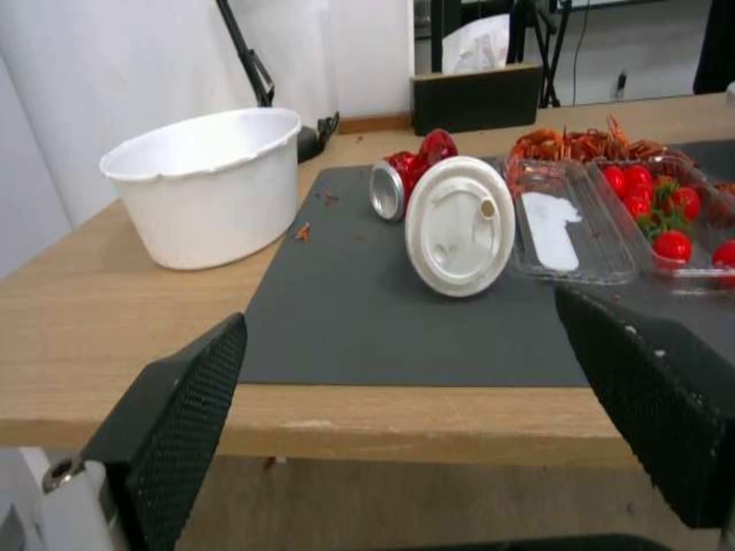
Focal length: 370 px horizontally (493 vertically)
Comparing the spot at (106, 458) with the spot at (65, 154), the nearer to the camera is the spot at (106, 458).
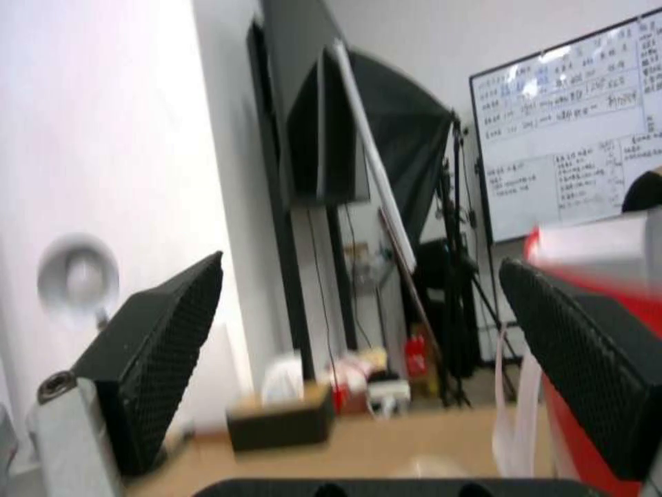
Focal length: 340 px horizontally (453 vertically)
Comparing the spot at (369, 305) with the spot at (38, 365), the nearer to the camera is the spot at (38, 365).
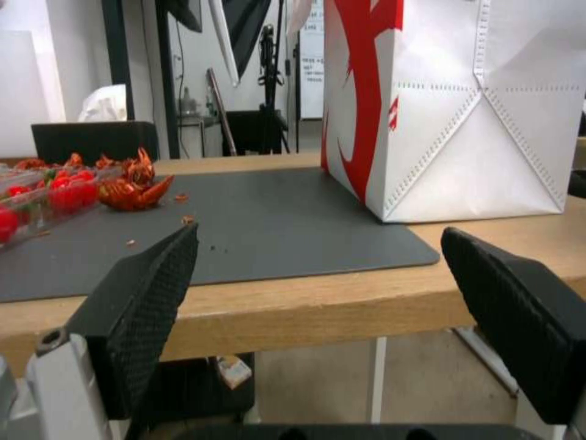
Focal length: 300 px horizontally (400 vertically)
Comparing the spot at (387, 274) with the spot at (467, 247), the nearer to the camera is the spot at (467, 247).
